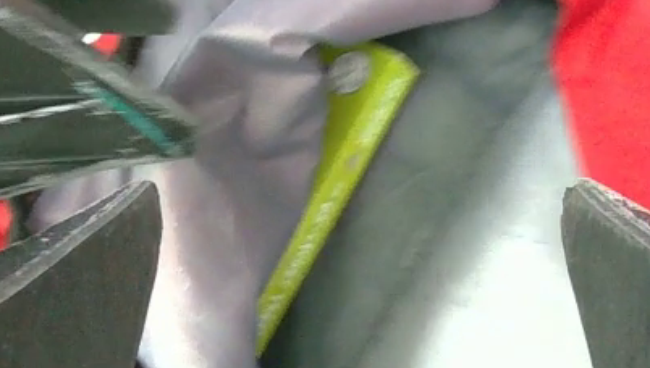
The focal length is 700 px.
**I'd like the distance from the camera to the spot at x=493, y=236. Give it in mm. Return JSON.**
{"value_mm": 308}

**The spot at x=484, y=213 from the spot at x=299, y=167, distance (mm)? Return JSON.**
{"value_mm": 85}

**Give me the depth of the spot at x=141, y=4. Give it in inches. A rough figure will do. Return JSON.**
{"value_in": 11}

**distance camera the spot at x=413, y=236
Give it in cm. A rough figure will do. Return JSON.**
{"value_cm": 32}

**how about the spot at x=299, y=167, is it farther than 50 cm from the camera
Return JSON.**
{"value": false}

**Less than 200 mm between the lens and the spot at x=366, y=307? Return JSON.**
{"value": false}

